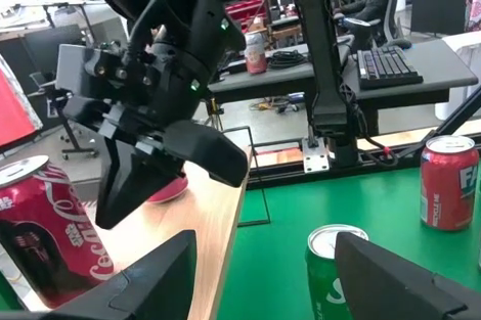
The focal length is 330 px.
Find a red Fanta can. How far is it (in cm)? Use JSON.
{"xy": [450, 154], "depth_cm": 41.1}
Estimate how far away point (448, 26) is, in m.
4.16
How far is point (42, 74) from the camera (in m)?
3.58
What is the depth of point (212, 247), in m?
0.31
